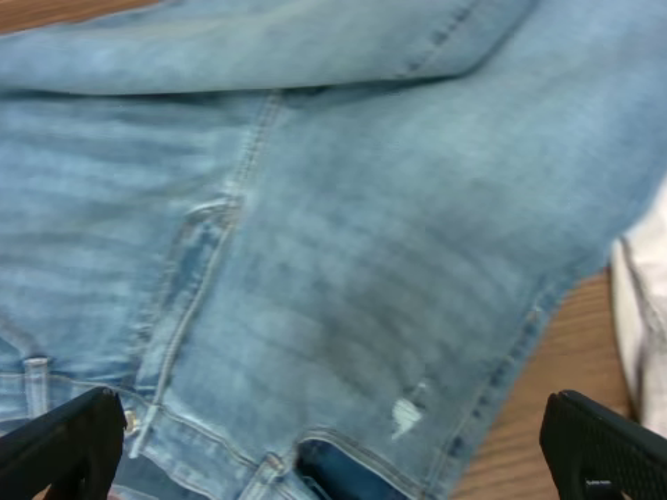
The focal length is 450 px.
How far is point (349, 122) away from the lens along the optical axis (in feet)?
1.006

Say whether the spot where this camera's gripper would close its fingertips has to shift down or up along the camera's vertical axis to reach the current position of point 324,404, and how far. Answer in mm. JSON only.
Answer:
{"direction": "down", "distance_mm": 72}

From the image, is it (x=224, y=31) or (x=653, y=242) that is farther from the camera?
(x=224, y=31)

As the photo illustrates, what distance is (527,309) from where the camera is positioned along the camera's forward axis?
0.987 ft

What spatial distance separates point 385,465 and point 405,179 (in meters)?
0.196

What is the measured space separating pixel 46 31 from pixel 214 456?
1.068ft

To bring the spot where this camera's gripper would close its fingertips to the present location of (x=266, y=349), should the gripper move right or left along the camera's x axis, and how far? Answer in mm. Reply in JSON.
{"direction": "left", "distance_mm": 46}

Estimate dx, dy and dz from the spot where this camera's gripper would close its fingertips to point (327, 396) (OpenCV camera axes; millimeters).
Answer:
(-4, 67, 216)

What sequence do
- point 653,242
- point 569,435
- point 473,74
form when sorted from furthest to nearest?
point 473,74 > point 653,242 > point 569,435

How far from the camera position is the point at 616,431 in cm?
7.3

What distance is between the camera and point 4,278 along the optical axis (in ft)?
1.062

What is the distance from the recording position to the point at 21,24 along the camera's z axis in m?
0.320

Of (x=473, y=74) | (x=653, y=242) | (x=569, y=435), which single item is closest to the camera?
(x=569, y=435)

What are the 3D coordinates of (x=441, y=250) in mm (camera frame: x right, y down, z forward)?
(73, 0, 304)

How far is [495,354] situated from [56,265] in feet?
1.031

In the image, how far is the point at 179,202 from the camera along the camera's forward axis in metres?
0.315

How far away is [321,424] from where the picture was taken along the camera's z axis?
312 mm

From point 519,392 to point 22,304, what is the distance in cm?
35.5

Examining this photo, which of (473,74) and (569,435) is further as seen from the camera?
(473,74)

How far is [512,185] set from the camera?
0.299 metres

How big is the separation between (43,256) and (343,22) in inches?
10.53

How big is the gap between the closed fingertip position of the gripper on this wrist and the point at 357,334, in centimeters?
21.6

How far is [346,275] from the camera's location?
1.012ft

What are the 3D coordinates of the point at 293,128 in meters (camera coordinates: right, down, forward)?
(-0.027, -0.083, 0.309)

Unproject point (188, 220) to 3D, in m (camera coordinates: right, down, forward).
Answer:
(-0.101, -0.021, 0.315)

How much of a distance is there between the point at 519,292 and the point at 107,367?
0.291m

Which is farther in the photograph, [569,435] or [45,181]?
[45,181]
